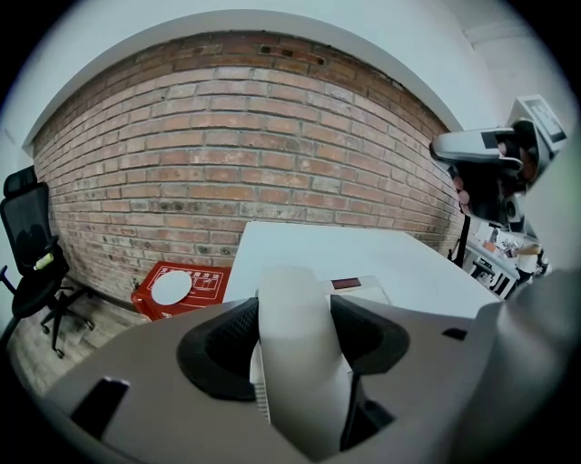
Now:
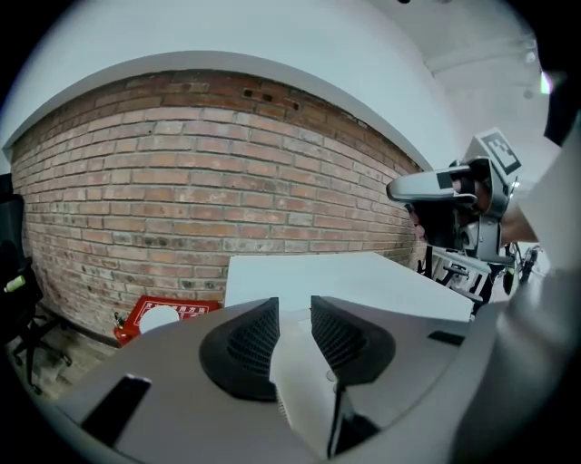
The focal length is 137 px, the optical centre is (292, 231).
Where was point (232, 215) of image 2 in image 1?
[250, 176]
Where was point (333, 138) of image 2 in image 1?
[365, 96]
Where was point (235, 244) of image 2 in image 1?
[253, 208]
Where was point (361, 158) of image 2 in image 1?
[397, 122]
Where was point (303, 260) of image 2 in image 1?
[326, 231]
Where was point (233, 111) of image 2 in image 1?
[250, 67]
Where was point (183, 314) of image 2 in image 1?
[197, 279]
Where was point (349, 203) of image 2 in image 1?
[382, 171]
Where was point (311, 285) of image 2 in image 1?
[333, 258]
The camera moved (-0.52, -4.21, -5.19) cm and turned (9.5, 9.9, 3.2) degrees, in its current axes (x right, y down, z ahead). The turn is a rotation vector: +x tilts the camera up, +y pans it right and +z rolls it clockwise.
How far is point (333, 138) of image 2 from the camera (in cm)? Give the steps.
Match in image 1: (365, 96)
Lens distortion: too large to triangulate
Estimated depth ≈ 52.8 cm
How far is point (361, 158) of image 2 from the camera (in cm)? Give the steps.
Match in image 1: (397, 122)
Lens distortion: too large to triangulate
Estimated depth ≈ 60.5 cm
